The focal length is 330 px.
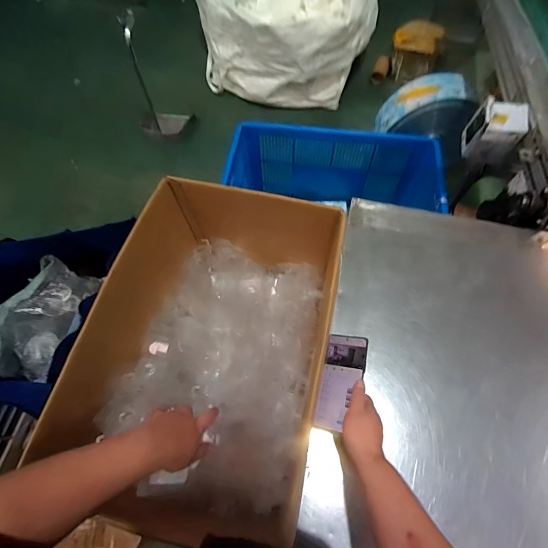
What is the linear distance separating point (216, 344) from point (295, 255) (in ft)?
0.940

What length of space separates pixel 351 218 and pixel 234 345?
0.395m

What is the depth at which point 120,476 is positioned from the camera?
0.401 meters

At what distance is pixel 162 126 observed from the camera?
6.052ft

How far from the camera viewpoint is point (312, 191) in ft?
5.169

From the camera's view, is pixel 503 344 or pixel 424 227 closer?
pixel 503 344

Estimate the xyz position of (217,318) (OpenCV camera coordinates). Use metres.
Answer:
(-0.140, 0.109, 0.828)

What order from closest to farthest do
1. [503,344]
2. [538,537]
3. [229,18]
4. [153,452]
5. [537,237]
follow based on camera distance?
[153,452]
[538,537]
[503,344]
[537,237]
[229,18]

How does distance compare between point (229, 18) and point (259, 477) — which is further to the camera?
point (229, 18)

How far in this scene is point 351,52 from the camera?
6.110ft

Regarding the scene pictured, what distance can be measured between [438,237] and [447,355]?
0.261 metres

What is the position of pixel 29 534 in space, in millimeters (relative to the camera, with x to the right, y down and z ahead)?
(-241, 257, 340)

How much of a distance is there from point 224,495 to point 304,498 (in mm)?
132

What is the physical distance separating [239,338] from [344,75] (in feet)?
6.126

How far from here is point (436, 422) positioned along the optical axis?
1.875 ft

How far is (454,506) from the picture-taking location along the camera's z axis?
0.516 meters

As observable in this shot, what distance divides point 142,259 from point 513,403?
0.721 meters

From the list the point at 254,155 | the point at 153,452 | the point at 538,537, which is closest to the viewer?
the point at 153,452

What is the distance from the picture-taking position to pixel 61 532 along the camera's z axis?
36.4 cm

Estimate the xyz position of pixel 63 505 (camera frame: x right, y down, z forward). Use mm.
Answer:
(-221, 243, 361)

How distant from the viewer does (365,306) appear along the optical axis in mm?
644

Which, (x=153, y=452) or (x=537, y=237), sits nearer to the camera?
(x=153, y=452)

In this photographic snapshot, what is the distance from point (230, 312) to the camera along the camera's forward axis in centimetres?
83.7
